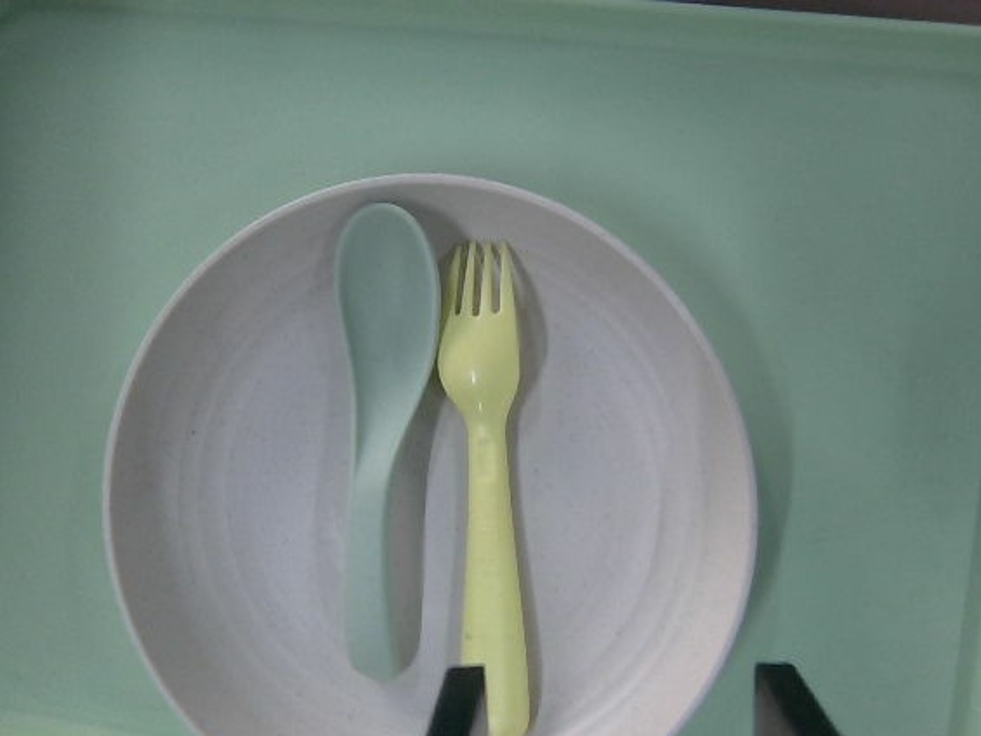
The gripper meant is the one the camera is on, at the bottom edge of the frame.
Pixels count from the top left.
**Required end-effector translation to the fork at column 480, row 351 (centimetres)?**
Left 3.7 centimeters; up 6.9 centimeters; forward 9.5 centimeters.

